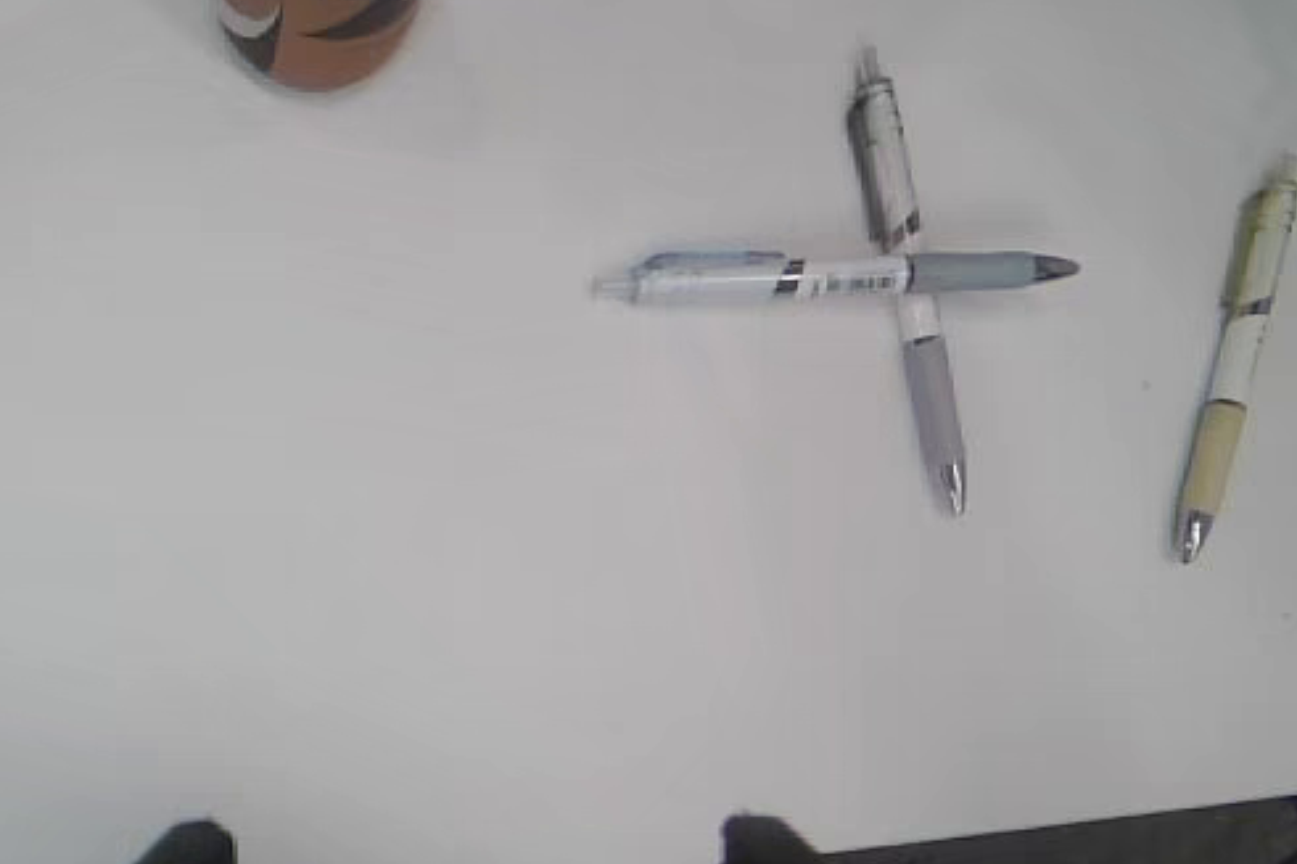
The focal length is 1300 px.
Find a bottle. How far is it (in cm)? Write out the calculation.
Location: (315, 33)
Opposite edges: (228, 34), (405, 34)
Apparent size = 405 − 228 = 177 px
Actual size ≈ 4.8 cm
Depth = focal length × actual size ÷ apparent size = 1300 × 4.8 ÷ 177 = 35.3 cm
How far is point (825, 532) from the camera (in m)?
0.397
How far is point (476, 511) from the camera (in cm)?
37.1
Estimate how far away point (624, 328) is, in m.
0.388
